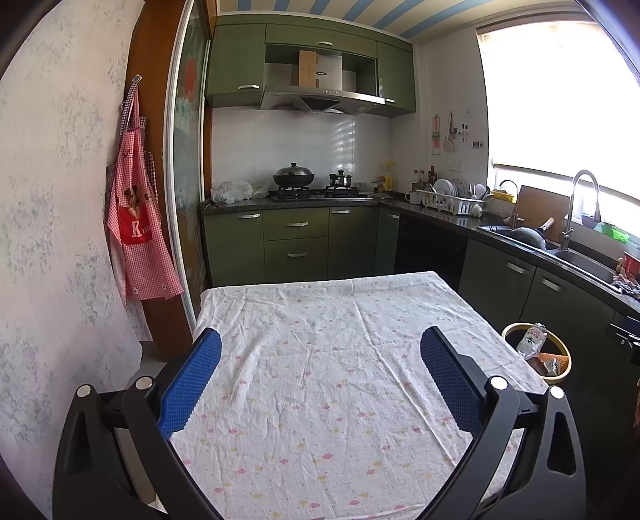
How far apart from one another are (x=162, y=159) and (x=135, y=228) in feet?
1.005

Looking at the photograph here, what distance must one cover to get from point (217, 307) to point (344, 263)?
1440 mm

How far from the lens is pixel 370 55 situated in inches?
57.99

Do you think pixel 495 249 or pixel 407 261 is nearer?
pixel 495 249

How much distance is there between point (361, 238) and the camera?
1.842 m

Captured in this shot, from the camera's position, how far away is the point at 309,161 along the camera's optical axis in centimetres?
203.1

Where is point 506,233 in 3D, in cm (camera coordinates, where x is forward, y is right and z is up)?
(96.8, 95.0, 15.1)

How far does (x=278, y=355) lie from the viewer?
0.389 metres

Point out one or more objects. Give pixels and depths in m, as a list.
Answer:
- tabletop [320,400]: 0.302 m

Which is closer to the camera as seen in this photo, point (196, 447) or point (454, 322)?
point (196, 447)

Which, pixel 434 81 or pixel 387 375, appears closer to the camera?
pixel 387 375

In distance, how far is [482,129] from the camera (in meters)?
1.247

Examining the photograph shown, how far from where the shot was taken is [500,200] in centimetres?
123.8

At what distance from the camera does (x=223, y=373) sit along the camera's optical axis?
0.339 metres

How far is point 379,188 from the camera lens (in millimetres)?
2018

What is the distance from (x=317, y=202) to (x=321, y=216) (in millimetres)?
103

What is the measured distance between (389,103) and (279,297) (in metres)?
1.911

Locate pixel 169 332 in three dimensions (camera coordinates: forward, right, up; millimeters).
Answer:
(1081, -769, -357)
